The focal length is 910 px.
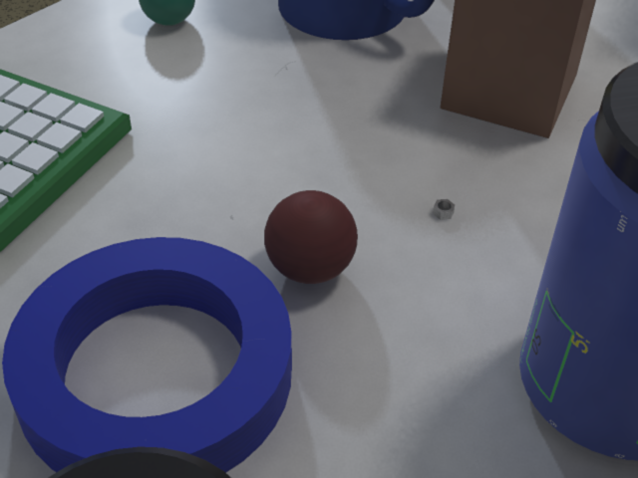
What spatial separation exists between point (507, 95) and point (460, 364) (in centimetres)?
17.2

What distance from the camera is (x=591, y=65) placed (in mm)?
554

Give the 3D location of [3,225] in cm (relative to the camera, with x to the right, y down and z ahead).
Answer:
(-14.9, -0.6, 43.0)

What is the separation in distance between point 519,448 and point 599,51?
0.298m

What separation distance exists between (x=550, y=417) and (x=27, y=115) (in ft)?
1.007

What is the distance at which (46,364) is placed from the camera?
360 millimetres

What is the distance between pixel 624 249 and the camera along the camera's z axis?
0.289m

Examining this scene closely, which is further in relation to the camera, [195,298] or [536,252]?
[536,252]

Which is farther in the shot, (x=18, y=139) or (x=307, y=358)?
(x=18, y=139)

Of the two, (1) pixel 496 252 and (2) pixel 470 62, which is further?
(2) pixel 470 62

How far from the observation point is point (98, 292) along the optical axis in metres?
0.392

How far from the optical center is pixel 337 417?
37.3 centimetres

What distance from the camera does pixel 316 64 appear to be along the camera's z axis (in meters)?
0.550

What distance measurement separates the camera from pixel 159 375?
38.6 centimetres

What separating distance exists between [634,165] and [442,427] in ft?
0.475

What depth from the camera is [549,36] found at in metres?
0.461

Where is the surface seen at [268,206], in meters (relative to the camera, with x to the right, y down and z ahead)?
(-0.025, -0.016, 0.461)

